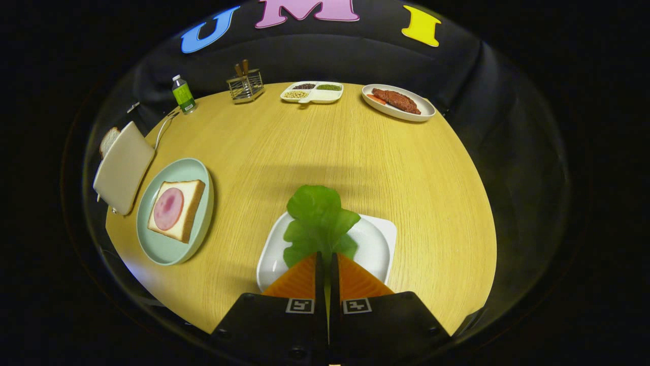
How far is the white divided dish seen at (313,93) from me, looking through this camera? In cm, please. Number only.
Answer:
36.1
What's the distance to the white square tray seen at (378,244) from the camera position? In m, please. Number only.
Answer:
0.177
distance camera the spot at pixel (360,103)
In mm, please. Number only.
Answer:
366
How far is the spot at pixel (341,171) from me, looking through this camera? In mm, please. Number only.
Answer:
241
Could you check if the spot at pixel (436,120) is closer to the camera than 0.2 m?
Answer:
no
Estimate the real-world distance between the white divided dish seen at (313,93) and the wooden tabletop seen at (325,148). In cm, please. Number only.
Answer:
22.9
